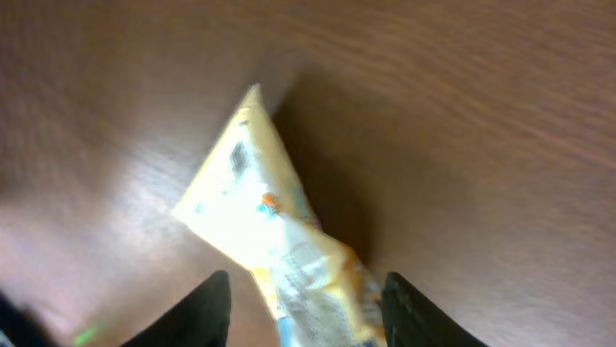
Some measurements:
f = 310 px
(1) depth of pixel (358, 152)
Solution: I'd estimate 22.4cm.
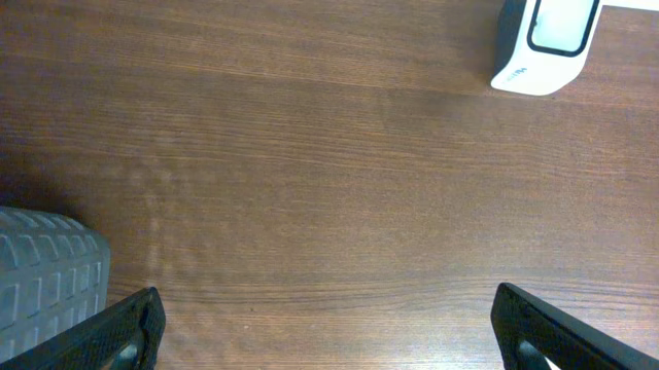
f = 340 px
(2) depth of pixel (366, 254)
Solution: I'd estimate 40.3cm.
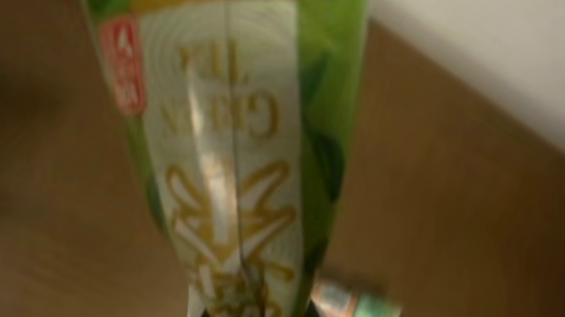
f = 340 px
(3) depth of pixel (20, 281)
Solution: I'd estimate 28.2cm.
